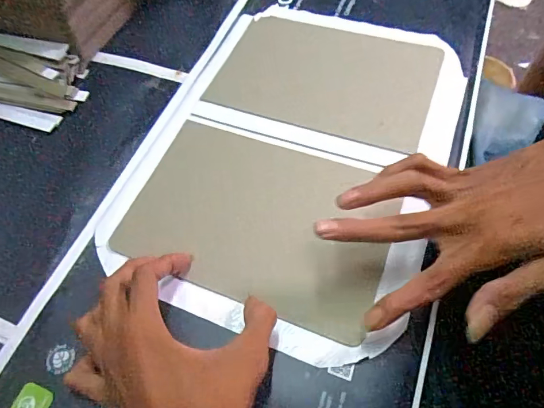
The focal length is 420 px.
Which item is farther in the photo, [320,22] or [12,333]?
[320,22]

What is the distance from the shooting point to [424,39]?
442 mm

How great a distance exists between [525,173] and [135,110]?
0.349 meters

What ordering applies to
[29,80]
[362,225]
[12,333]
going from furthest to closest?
[29,80] > [12,333] > [362,225]

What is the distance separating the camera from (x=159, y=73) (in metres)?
0.446

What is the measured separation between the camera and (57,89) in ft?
1.393

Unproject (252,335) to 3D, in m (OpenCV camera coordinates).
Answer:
(-0.013, 0.083, 0.270)

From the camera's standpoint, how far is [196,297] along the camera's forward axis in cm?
32.0

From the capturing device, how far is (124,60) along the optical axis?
0.458 metres

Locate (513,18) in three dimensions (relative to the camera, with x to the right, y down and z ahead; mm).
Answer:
(884, -680, 1551)

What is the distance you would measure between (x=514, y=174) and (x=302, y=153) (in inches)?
6.57

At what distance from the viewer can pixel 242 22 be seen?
1.585ft

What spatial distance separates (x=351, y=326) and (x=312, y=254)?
60 millimetres

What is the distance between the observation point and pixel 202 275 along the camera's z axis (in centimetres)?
32.9

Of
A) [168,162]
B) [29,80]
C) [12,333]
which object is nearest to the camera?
[12,333]

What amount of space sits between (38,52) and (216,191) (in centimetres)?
25.9

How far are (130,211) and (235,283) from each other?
11.2 centimetres

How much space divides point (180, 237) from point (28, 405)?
15.4cm

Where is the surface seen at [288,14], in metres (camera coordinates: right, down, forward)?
(0.019, -0.223, 0.488)

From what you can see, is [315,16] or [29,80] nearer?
[29,80]

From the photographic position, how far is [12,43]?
0.447m

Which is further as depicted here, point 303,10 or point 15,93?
point 303,10

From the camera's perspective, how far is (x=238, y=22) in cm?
48.3
